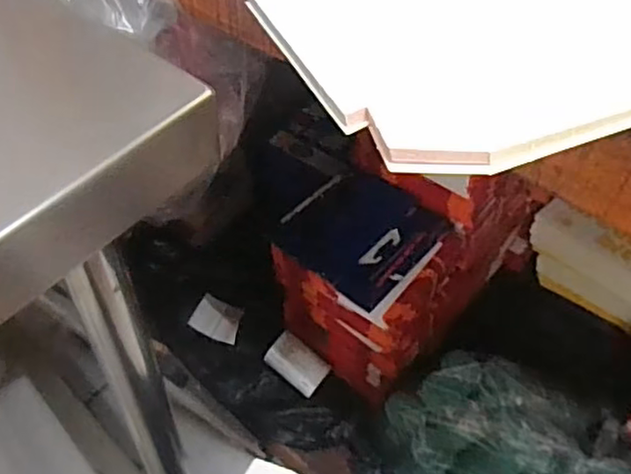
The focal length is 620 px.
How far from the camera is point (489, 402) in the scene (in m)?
0.870

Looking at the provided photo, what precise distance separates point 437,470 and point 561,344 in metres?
0.337

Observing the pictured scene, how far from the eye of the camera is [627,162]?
0.286 m

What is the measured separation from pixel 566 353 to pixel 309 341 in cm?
38.6

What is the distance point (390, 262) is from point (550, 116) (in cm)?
54.2

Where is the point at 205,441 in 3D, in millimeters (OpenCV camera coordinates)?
(-178, 307, 963)

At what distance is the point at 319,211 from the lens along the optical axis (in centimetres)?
89.6

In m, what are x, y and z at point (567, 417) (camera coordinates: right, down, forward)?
(0.295, 0.215, 0.887)

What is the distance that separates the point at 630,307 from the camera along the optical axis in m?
0.977

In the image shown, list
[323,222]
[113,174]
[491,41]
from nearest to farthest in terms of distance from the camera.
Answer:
[113,174]
[491,41]
[323,222]

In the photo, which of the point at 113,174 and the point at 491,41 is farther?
the point at 491,41

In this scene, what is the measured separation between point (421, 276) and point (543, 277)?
349mm

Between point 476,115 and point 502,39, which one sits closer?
point 476,115

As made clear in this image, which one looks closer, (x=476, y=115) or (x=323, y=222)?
(x=476, y=115)

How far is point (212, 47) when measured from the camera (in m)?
0.485

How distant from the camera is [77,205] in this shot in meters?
0.213

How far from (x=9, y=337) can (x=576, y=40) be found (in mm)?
797

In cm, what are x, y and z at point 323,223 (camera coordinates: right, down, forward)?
(0.2, -2.4, 89.7)

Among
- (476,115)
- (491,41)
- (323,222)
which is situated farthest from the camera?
(323,222)

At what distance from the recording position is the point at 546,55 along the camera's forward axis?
0.283m

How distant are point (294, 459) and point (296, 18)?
2.382 ft

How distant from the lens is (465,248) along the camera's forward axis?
0.866 m

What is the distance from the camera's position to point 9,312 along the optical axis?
0.206 m
